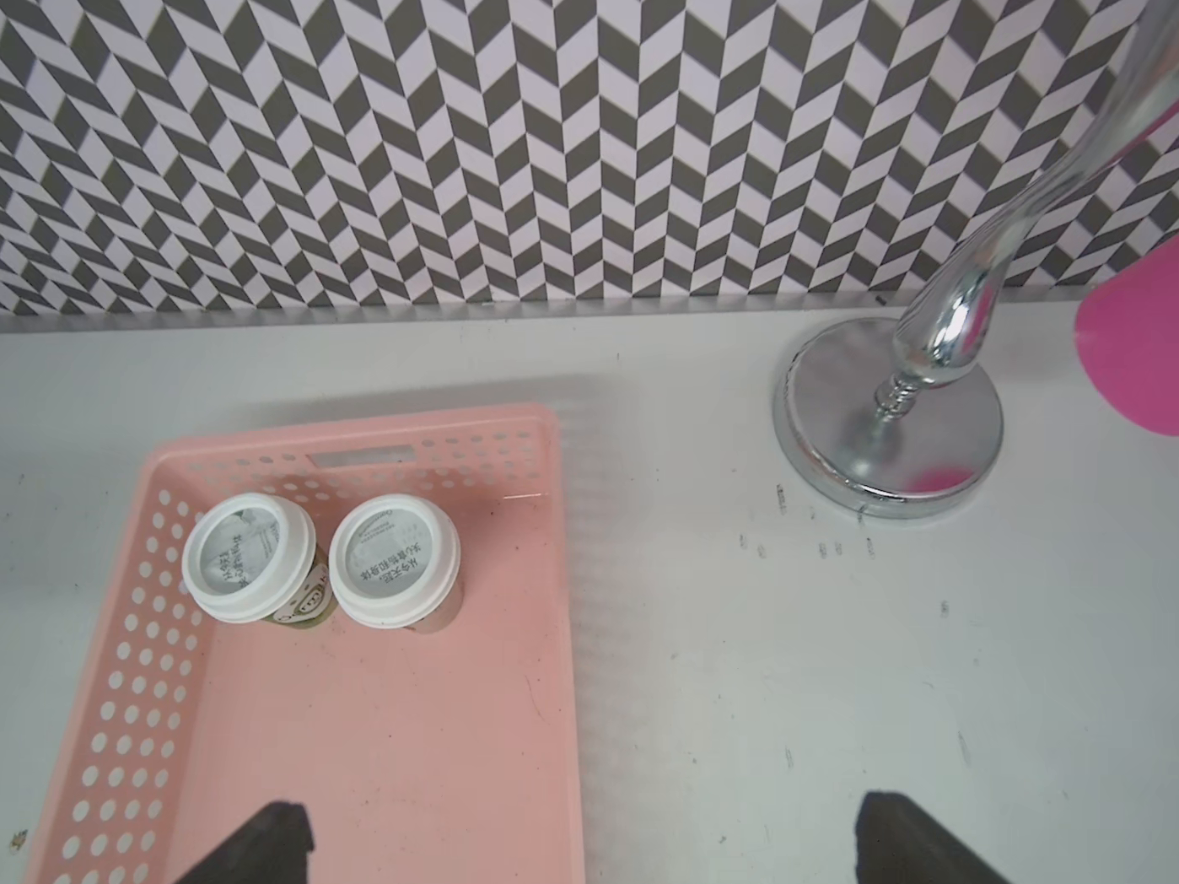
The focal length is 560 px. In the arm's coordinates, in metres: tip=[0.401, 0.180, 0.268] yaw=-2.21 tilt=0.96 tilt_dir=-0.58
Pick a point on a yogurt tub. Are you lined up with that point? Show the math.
Yogurt tub: at (395, 547)
Where the gripper would land if it went straight down: (586, 821)
Offset right in the picture ≈ -0.102 m
Offset up in the picture ≈ 0.124 m
Picture right, in the arm's axes = (cos(yaw), sin(yaw)) = (cos(-2.21), sin(-2.21)) = (-0.597, -0.803)
Picture up, in the arm's axes = (-sin(yaw), cos(yaw)) = (0.803, -0.597)
Move = offset right * picture right + offset up * picture up = -0.102 * (-0.597, -0.803) + 0.124 * (0.803, -0.597) = (0.160, 0.008) m
New position = tip + move = (0.401, 0.180) + (0.160, 0.008) = (0.561, 0.188) m
Distance to move = sqrt(0.160^2 + 0.008^2) = 0.160 m
Lined up (within 0.02 m)? 0.160 >= 0.02, so no
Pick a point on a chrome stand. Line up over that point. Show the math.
Chrome stand: at (889, 423)
Where the gripper would land if it went straight down: (586, 821)
Offset right in the picture ≈ 0.213 m
Offset up in the picture ≈ 0.227 m
Picture right, in the arm's axes = (cos(yaw), sin(yaw)) = (cos(-2.21), sin(-2.21)) = (-0.597, -0.803)
Picture up, in the arm's axes = (-sin(yaw), cos(yaw)) = (0.803, -0.597)
Move = offset right * picture right + offset up * picture up = 0.213 * (-0.597, -0.803) + 0.227 * (0.803, -0.597) = (0.055, -0.307) m
New position = tip + move = (0.401, 0.180) + (0.055, -0.307) = (0.456, -0.127) m
Distance to move = sqrt(0.055^2 + (-0.307)^2) = 0.312 m
Lined up before moving (within 0.02 m)? 0.312 >= 0.02, so no
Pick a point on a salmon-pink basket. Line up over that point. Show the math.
Salmon-pink basket: at (417, 733)
Where the gripper would land if it went straight down: (586, 821)
Offset right in the picture ≈ -0.101 m
Offset up in the picture ≈ 0.042 m
Picture right, in the arm's axes = (cos(yaw), sin(yaw)) = (cos(-2.21), sin(-2.21)) = (-0.597, -0.803)
Picture up, in the arm's axes = (-sin(yaw), cos(yaw)) = (0.803, -0.597)
Move = offset right * picture right + offset up * picture up = -0.101 * (-0.597, -0.803) + 0.042 * (0.803, -0.597) = (0.094, 0.056) m
New position = tip + move = (0.401, 0.180) + (0.094, 0.056) = (0.495, 0.236) m
Distance to move = sqrt(0.094^2 + 0.056^2) = 0.109 m
Lined up before moving (within 0.02 m)? 0.109 >= 0.02, so no
